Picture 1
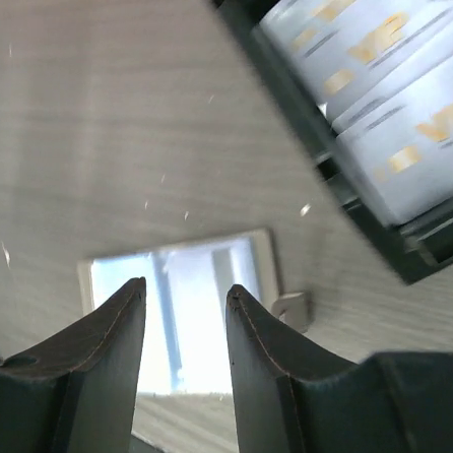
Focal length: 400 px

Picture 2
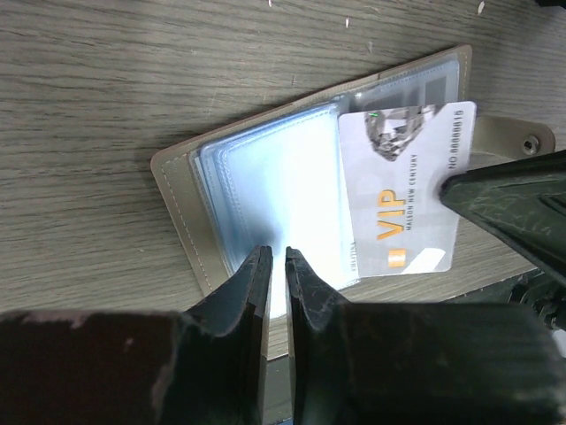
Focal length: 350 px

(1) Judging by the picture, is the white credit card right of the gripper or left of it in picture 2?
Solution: Right
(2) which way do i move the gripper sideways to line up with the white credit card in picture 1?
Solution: Right
